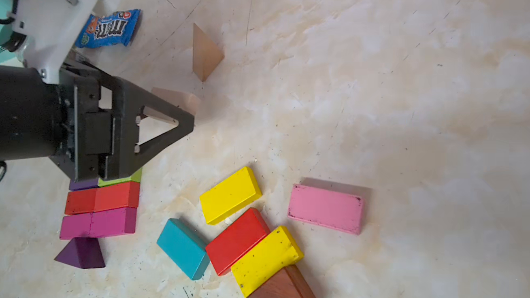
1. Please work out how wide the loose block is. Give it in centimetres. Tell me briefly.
Something like 2.9 cm.
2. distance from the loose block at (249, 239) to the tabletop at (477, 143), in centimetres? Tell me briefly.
roughly 20.1 cm
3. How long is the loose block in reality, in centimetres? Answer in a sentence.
That's around 6.4 cm.
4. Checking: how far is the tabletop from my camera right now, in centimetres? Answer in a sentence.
I'd estimate 21.2 cm.
